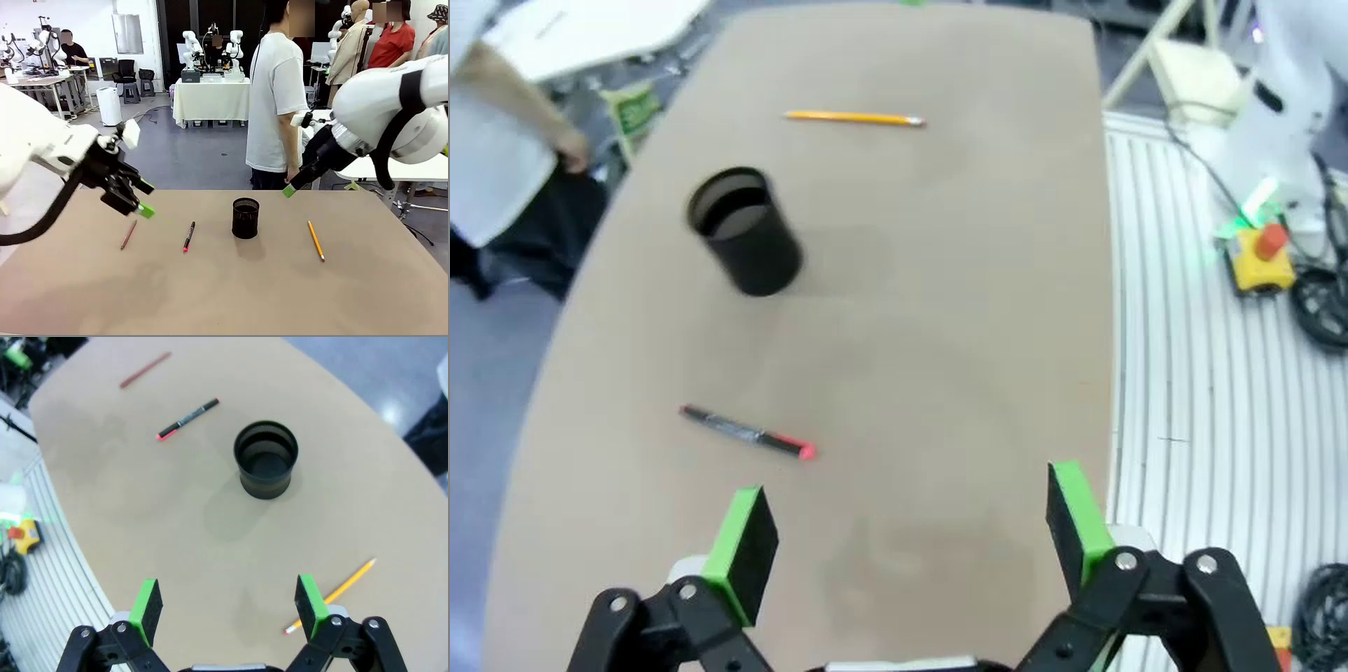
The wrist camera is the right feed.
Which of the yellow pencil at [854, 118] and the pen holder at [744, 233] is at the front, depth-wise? the pen holder
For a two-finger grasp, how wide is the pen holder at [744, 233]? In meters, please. 0.069 meters
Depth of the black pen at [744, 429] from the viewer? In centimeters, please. 43.1 centimeters
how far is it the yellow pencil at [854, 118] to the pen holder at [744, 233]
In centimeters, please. 25.9 centimeters
